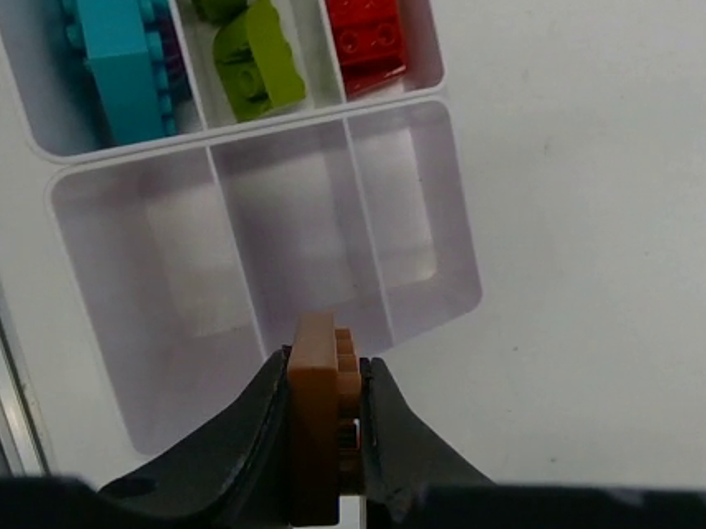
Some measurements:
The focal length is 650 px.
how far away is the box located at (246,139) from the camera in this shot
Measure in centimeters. approximately 22.2 centimeters
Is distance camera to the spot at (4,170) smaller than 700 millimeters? yes
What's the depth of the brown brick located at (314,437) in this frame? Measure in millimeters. approximately 116 millimeters
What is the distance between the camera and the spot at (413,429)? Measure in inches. approximately 3.8 inches
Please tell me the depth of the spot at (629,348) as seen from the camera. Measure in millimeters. approximately 376 millimeters
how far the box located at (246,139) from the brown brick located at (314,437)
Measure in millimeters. approximately 132 millimeters
